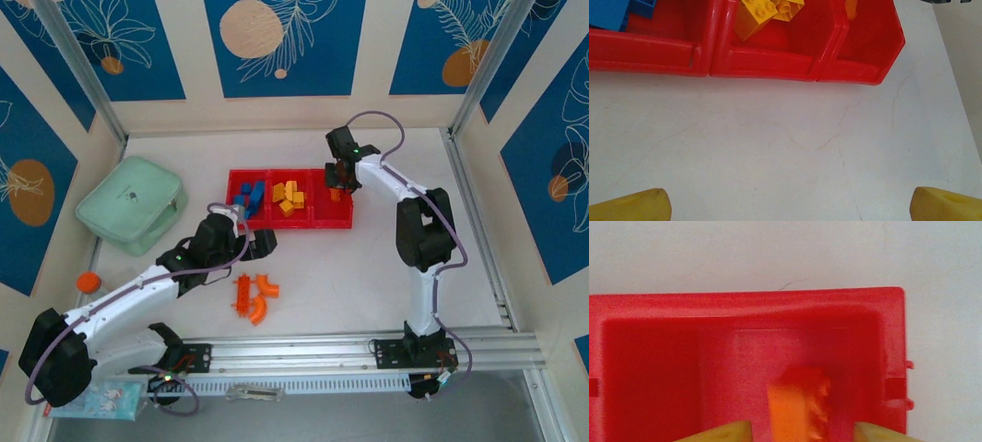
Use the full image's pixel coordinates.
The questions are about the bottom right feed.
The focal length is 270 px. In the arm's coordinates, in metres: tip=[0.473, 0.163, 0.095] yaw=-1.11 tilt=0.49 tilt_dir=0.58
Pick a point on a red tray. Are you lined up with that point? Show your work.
Red tray: at (652, 319)
Where the gripper would land: (806, 414)
Offset right in the picture: about -0.056 m
Offset up in the picture: about 0.041 m
Picture right, in the arm's axes = (cos(yaw), sin(yaw)) = (cos(-1.11), sin(-1.11)) = (0.445, -0.896)
Picture up, in the arm's axes = (-sin(yaw), cos(yaw)) = (0.896, 0.445)
Move = offset right * picture right + offset up * picture up = -0.056 * (0.445, -0.896) + 0.041 * (0.896, 0.445) = (0.012, 0.068) m
Target = tip + move = (0.473, 0.163) + (0.012, 0.068) = (0.485, 0.231) m
Length of the move = sqrt(0.012^2 + 0.068^2) = 0.069 m
Lined up (within 0.02 m)? 0.069 >= 0.02, so no
